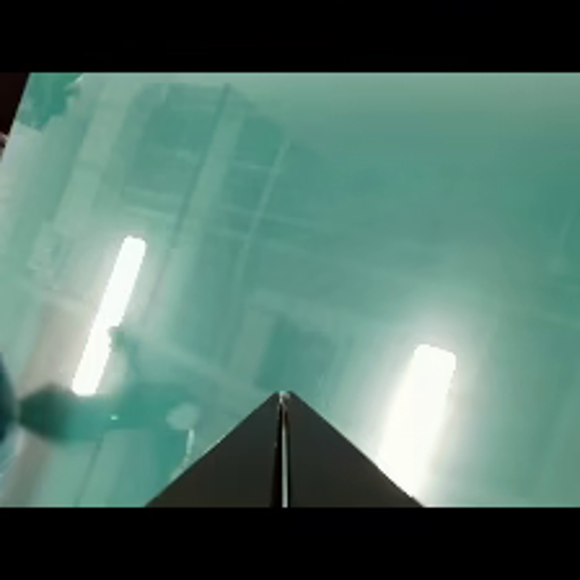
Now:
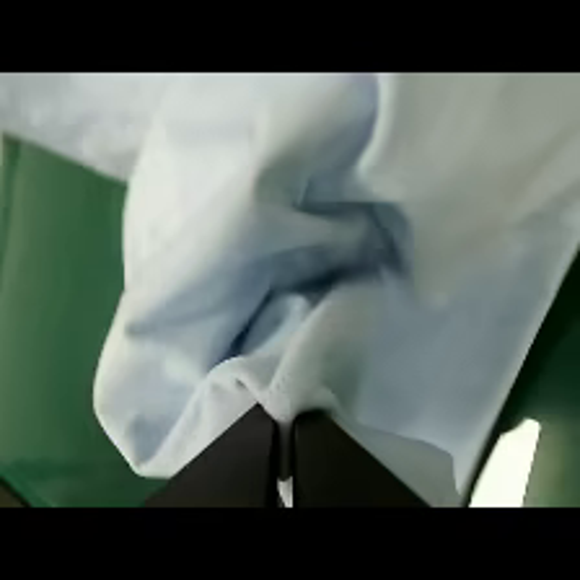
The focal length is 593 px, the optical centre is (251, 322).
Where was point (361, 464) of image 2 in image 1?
on the gripper
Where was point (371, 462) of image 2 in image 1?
on the gripper
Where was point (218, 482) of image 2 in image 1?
on the gripper
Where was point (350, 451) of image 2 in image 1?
on the gripper
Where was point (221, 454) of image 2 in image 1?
on the gripper
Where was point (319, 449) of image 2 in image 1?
on the gripper
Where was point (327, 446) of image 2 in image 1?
on the gripper
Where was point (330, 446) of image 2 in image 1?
on the gripper
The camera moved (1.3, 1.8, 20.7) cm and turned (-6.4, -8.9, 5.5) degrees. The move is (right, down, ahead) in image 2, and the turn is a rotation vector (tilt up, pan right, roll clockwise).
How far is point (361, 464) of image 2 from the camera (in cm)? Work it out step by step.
In image 1: it moves with the camera, so can't triangulate
Depth by eye ~ 11.9 cm
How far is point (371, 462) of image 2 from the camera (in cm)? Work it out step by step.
In image 1: it moves with the camera, so can't triangulate
Depth by eye ~ 12.0 cm
